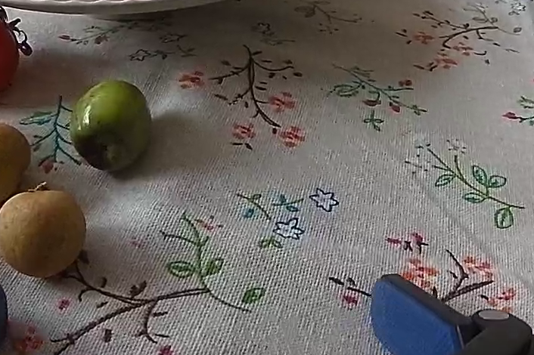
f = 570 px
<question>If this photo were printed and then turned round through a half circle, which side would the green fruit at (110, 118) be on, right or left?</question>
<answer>right</answer>
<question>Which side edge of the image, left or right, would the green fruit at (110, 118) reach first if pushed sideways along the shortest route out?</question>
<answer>left</answer>
